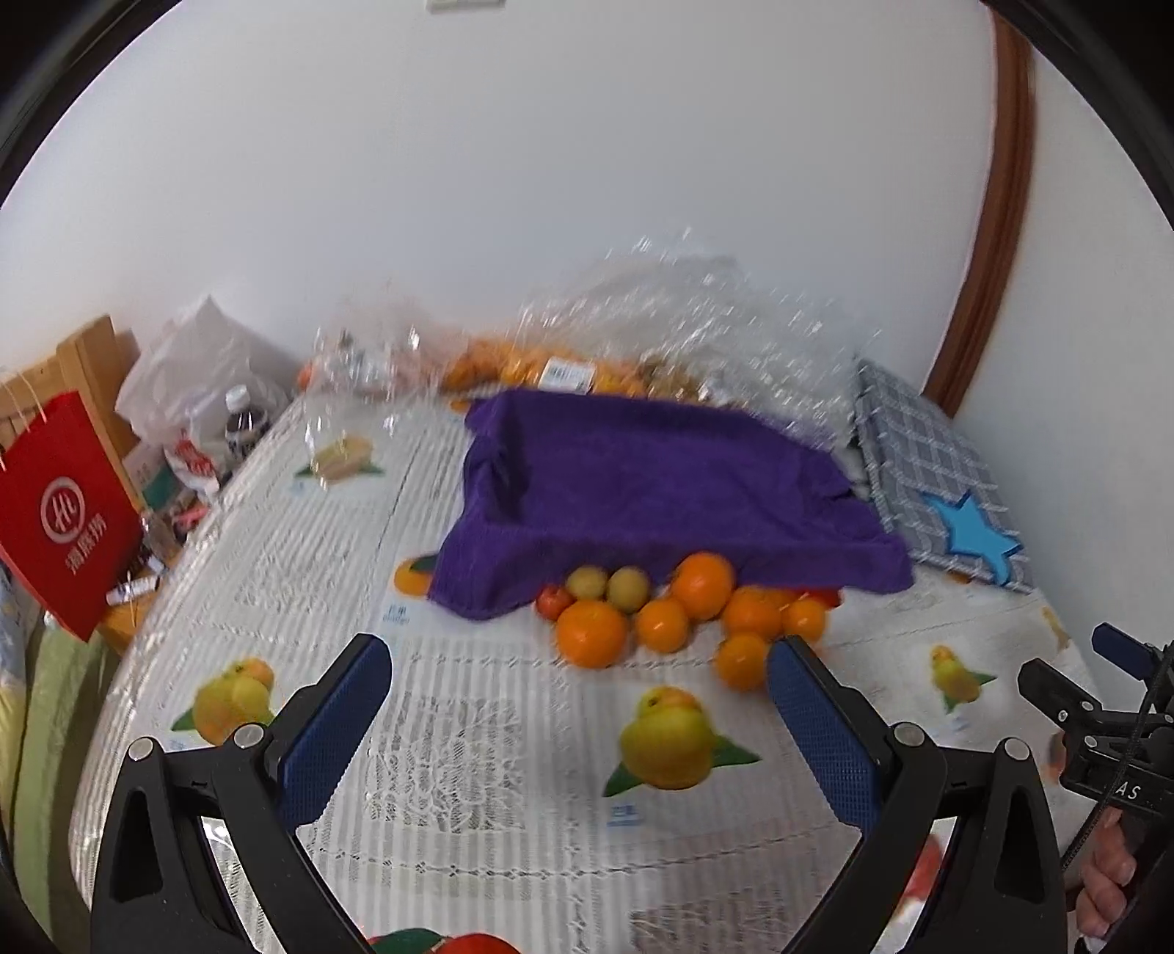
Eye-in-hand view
Q: Looking from the camera, where would a wedge on the bottle at (246,425) stop it from drifting sideways into the oval fruit at (588,630), left or right?
A: right
Q: For an observer way out past the bottle at (246,425) and the oval fruit at (588,630), facing the camera, which would be the background object, the bottle at (246,425) or the oval fruit at (588,630)?
A: the oval fruit
Q: Suppose this photo were printed on window glass so it reads correctly from indoors. Seen from outdoors, is the oval fruit at (588,630) to the right or left of the bottle at (246,425)?
A: left
